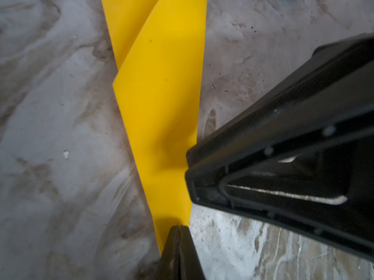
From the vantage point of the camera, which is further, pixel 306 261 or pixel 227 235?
pixel 306 261

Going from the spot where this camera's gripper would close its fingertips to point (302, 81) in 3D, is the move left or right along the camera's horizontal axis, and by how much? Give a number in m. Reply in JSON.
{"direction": "right", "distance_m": 0.050}

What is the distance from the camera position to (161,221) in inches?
3.55

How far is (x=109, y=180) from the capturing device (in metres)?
0.09

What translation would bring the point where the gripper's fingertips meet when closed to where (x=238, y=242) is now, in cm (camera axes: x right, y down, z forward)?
(4.2, 1.4, 2.1)

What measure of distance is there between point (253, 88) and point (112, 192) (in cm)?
13.6

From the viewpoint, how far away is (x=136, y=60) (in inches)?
3.24

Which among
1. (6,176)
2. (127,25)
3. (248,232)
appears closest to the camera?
(6,176)

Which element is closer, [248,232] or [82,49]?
[82,49]

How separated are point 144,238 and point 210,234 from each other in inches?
1.75

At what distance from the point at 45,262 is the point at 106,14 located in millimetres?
125

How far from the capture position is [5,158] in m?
0.07

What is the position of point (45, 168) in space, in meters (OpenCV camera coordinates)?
(-0.072, 0.013, 0.077)

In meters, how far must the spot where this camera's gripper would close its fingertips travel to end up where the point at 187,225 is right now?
0.008

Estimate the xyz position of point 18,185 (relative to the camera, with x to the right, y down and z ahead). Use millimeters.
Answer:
(-81, 20, 71)

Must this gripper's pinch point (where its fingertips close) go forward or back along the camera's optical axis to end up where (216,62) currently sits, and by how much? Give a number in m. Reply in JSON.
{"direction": "forward", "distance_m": 0.041}

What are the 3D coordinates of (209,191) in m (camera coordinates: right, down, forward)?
(0.009, 0.019, 0.063)

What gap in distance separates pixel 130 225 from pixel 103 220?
0.048ft

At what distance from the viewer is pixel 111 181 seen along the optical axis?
8.7cm

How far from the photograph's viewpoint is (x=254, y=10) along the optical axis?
162 mm

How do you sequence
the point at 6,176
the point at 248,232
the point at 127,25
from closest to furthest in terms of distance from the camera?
the point at 6,176 → the point at 127,25 → the point at 248,232

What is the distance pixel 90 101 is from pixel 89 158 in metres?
0.03

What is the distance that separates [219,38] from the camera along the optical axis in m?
0.14

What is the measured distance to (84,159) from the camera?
3.30 inches

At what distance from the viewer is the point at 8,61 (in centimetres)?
7.8

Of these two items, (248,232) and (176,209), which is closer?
(176,209)
